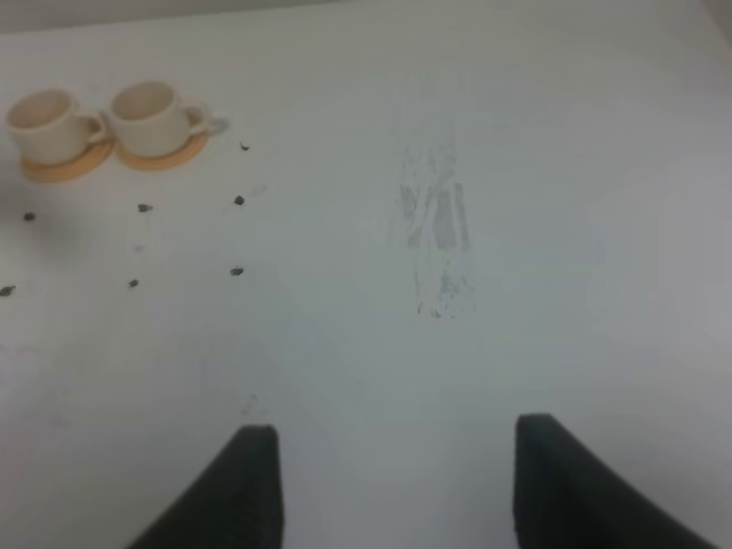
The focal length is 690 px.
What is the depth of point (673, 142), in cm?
52.1
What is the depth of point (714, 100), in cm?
54.9
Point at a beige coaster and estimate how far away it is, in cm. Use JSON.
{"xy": [62, 172], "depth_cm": 55.1}
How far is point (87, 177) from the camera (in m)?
0.553
